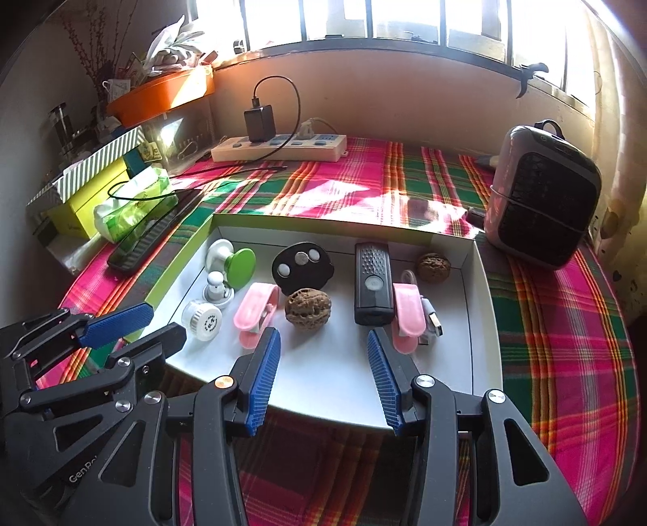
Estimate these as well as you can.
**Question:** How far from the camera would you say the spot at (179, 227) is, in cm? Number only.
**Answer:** 27.9

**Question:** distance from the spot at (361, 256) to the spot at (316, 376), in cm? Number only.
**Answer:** 9.3

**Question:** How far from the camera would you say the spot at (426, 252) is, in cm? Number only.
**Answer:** 19.6

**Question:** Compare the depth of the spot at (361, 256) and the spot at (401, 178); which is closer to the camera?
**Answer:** spot at (361, 256)

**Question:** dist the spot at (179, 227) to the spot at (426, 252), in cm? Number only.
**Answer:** 28.6

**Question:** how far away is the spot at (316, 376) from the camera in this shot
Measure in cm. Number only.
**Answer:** 15.0

